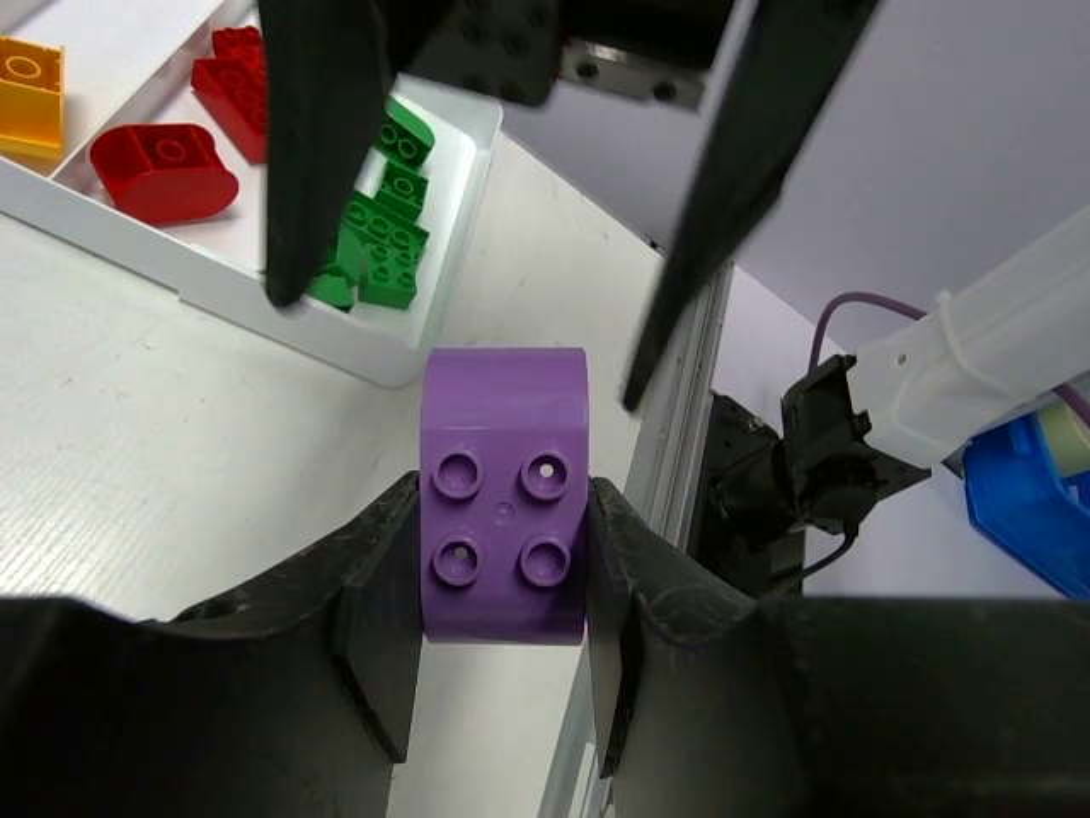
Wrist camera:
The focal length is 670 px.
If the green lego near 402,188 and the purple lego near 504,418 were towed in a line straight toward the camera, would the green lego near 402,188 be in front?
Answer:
no
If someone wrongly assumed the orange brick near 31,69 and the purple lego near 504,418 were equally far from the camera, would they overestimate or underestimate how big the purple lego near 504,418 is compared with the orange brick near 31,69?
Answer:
overestimate
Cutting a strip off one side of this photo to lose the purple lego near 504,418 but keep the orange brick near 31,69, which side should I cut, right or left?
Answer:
right
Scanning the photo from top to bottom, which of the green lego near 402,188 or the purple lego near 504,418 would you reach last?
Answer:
the purple lego
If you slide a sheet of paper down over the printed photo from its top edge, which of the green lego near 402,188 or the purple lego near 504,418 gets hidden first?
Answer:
the green lego
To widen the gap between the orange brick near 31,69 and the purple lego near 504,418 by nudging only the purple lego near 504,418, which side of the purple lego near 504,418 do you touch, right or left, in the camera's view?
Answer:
left
